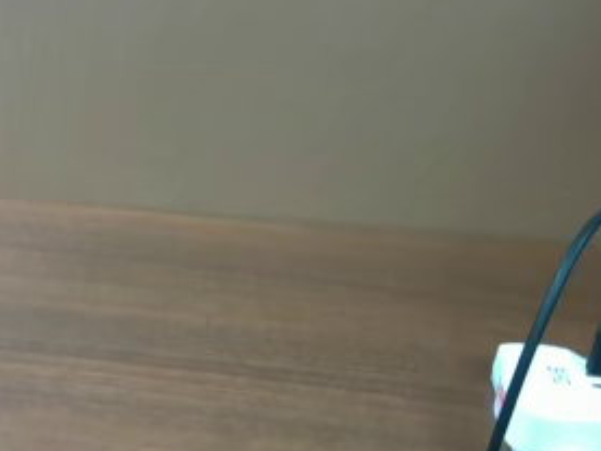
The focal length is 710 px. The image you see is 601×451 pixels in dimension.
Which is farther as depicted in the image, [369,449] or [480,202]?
[480,202]

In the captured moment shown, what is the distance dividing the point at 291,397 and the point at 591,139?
360mm

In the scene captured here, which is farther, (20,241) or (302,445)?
(20,241)

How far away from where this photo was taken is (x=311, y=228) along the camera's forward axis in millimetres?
626

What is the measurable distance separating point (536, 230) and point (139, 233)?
13.81 inches

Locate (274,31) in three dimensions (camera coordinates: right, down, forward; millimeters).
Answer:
(-22, -157, 572)

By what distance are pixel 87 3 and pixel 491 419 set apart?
0.44 meters

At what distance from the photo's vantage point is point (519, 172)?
0.62m

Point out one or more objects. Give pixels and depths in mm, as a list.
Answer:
- socket (569, 421): 331 mm

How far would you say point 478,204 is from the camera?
630 millimetres

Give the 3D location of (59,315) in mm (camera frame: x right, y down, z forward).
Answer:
(-163, 61, 469)

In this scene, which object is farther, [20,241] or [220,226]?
[220,226]

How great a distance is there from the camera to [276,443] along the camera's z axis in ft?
1.22

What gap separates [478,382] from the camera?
436mm

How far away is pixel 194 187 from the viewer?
631 mm

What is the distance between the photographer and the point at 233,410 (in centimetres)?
39.3

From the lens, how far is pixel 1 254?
1.774ft

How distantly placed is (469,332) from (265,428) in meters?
0.18
